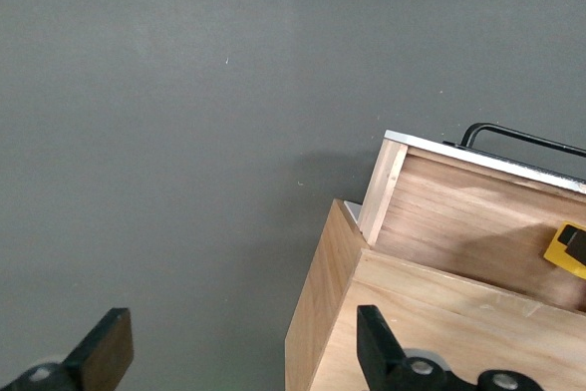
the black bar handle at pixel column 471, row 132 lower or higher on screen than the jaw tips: higher
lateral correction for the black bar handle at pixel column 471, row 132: right
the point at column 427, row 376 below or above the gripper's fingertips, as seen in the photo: below
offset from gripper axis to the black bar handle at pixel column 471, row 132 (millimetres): right by 225, then up by 98
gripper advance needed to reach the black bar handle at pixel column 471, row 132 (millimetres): 256
